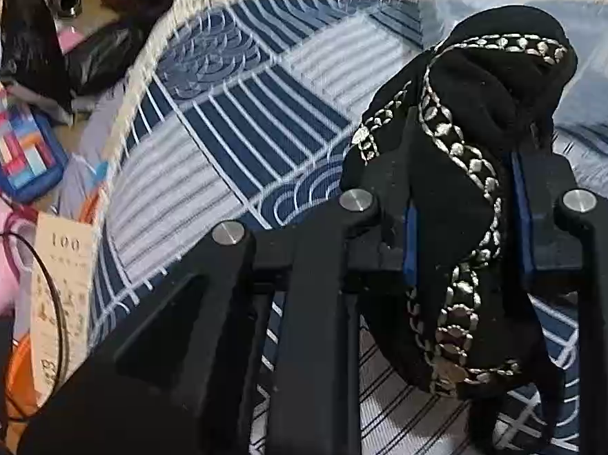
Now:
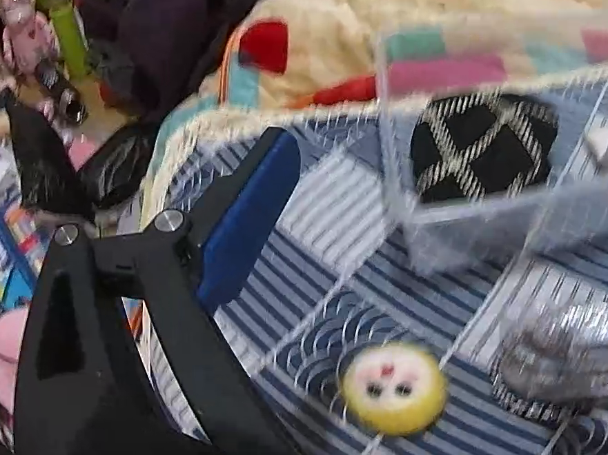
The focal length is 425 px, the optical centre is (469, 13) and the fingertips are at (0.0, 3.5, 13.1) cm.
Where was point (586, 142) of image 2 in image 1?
[605, 49]
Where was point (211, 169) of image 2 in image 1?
[224, 15]
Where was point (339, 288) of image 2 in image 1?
[348, 133]
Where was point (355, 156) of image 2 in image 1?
[378, 21]
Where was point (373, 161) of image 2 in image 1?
[396, 28]
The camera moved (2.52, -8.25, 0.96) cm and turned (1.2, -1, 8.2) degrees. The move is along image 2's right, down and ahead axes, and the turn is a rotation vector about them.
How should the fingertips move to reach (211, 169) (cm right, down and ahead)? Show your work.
Match in image 1: (224, 15)
Lens distortion: too large to triangulate
Depth by eye ~ 25.7 cm
Right of the camera ~ -19.1 cm
Down from the camera ~ 11.5 cm
From the fingertips = (right, down, depth) - fingertips = (-19.1, 11.5, 25.7) - (0.0, 3.5, 13.1) = (-19.1, 8.0, 12.6) cm
Between the fingers? no
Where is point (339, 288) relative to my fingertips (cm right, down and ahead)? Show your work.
Match in image 1: (348, 133)
Lens distortion: too large to triangulate
Depth by eye ~ 19.7 cm
Right of the camera ~ -7.5 cm
Down from the camera ~ 15.7 cm
From the fingertips = (right, down, depth) - fingertips = (-7.5, 15.7, 19.7) - (0.0, 3.5, 13.1) = (-7.5, 12.2, 6.6) cm
Between the fingers? no
